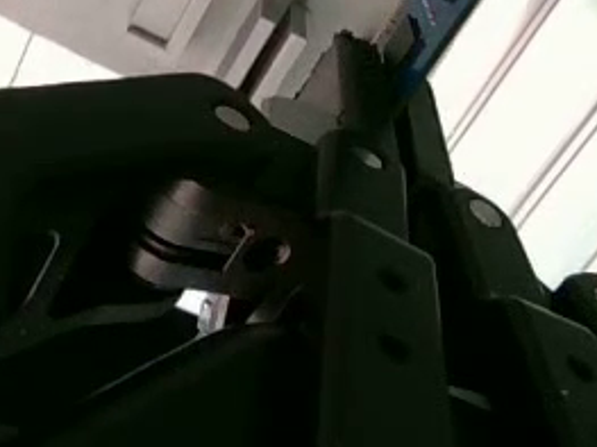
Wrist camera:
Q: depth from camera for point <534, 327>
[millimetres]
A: Approx. 101 millimetres
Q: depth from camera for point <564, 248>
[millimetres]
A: Approx. 333 millimetres
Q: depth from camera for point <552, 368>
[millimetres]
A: Approx. 95 millimetres
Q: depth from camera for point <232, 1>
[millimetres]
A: Approx. 271 millimetres
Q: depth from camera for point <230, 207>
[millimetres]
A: Approx. 111 millimetres
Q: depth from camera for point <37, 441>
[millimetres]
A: Approx. 70 millimetres
